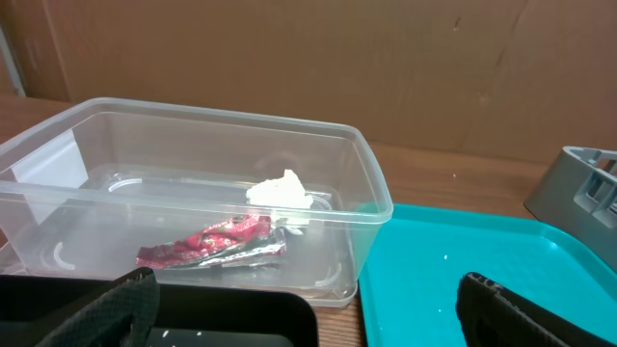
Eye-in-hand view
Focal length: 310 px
What depth would a depth sensor at the camera report for pixel 261,279? Roughly is fine. approx. 271 millimetres
ok so pixel 428,245 and pixel 96,20, which one is further away from the camera in this shot pixel 96,20
Identify the one closer to the camera: pixel 384,70 or pixel 296,281. pixel 296,281
Along the viewing direction, how far away is pixel 304,111? Roughly is fine. approx. 600 millimetres
Would you say pixel 362,94 lies more than 440 millimetres from where the camera is? yes
What's the straight distance from pixel 384,70 over to pixel 304,111? Roughly is fine. approx. 163 millimetres
How far apart are pixel 362,94 and pixel 296,281 in real space, point to point? Roughly is fine. approx. 406 millimetres
